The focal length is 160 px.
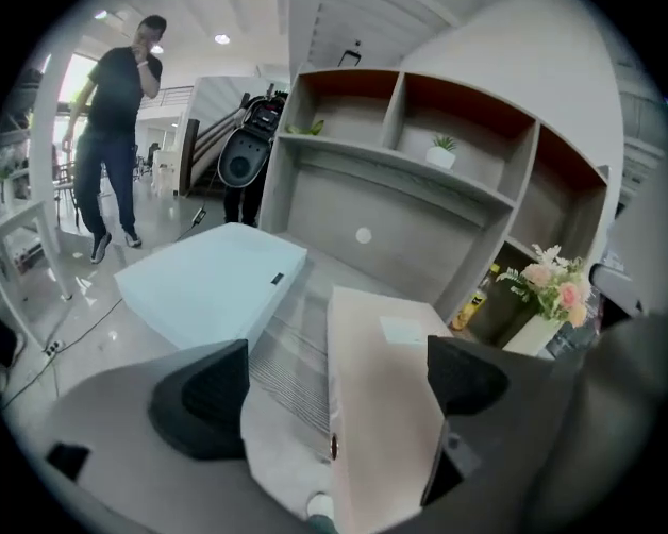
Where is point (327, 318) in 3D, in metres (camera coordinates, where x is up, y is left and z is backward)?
(-0.099, 0.013, -0.299)

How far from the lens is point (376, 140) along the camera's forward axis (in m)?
0.385

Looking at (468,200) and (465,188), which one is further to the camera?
(468,200)

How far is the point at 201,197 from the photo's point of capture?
2118 mm

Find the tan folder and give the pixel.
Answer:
[382,418]

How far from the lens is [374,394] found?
0.147 metres

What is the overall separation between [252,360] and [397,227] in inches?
17.93

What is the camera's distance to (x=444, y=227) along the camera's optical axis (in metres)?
0.374

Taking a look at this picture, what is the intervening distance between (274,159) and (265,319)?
0.453 metres

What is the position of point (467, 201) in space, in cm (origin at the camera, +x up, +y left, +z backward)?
(16.3, -33.5, -31.4)

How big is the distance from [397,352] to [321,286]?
23.6 centimetres

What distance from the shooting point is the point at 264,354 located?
20.7 centimetres

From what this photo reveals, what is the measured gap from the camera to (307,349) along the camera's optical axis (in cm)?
23.6

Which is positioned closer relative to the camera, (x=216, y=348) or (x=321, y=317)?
(x=216, y=348)

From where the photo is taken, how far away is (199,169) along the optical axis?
207.9 centimetres

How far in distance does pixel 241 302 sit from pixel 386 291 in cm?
38.1

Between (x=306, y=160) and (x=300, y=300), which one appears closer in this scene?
(x=300, y=300)

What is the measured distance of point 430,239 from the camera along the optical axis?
1.320 ft
